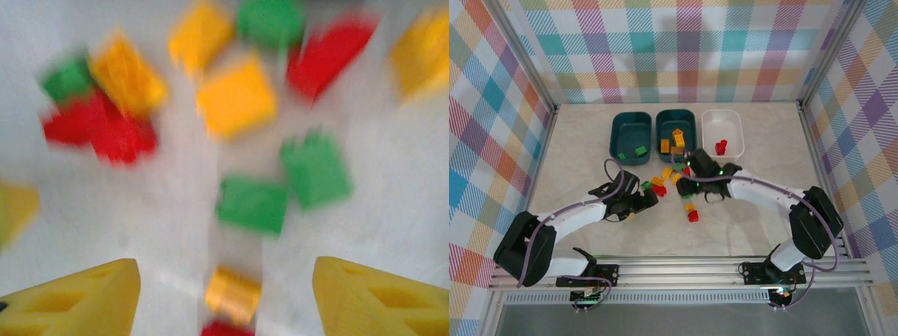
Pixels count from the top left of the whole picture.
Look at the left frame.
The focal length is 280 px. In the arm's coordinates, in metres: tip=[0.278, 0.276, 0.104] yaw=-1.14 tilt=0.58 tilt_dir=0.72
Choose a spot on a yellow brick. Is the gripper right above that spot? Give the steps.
Yellow brick: pixel (231, 293)
Going straight down, the gripper lands at: (250, 235)
Gap right in the image: about -0.011 m
Gap up in the image: about -0.033 m
Image right, in the arm's axes = (cos(yaw), sin(yaw)) = (cos(-1.14), sin(-1.14)) = (0.418, -0.909)
Image up, in the arm's axes = (-sin(yaw), cos(yaw)) = (0.909, 0.418)
Move = gap right * image right + gap up * image up = -0.011 * (0.418, -0.909) + (-0.033) * (0.909, 0.418) = (-0.035, -0.004) m
Target = tip + move = (0.278, 0.276) + (-0.035, -0.004) = (0.243, 0.272) m
Length of the move = sqrt((-0.035)^2 + (-0.004)^2) = 0.035 m
Lined up (within 0.02 m)? 0.035 >= 0.02, so no
